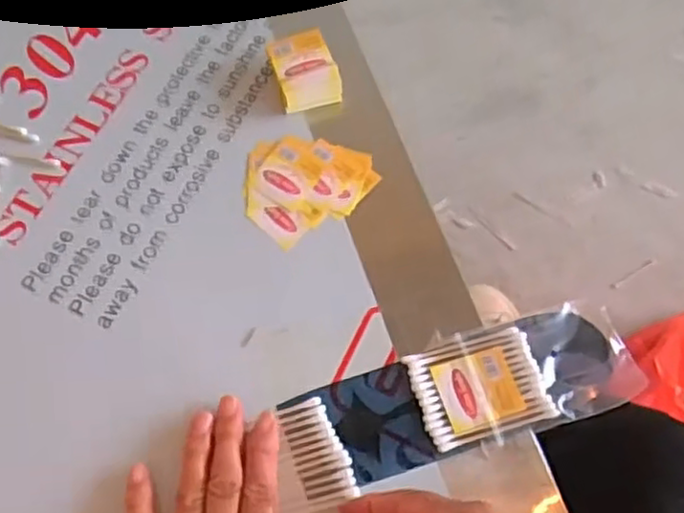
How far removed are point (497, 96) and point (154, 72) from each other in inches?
26.15

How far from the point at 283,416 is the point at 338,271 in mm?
96

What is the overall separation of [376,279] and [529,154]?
0.640m

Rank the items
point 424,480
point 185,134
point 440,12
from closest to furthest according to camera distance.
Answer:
point 424,480 < point 185,134 < point 440,12

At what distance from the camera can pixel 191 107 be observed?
0.481 meters

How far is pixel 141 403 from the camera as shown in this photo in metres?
0.397

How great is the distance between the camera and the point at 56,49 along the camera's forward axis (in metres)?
0.500

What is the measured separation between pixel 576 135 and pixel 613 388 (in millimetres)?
668

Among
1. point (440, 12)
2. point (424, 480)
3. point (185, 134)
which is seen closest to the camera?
point (424, 480)

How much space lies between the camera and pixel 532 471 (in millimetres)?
385

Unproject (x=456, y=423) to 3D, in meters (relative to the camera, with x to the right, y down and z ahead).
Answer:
(0.065, 0.094, 0.391)

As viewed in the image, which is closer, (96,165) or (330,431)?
(330,431)

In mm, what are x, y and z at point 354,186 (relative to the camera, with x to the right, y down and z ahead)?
(8, -46, 454)

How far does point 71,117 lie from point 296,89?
0.160m

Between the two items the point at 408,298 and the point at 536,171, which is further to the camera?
the point at 536,171

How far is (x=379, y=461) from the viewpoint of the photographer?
388 mm

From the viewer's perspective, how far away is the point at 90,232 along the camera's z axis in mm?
443

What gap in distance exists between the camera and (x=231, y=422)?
382 mm

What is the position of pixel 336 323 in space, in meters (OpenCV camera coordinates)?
(-0.004, 0.041, 0.421)

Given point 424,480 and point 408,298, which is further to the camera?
point 408,298

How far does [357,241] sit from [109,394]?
0.176 metres

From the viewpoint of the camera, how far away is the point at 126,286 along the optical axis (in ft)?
1.408

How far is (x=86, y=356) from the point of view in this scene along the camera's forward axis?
40.8 cm
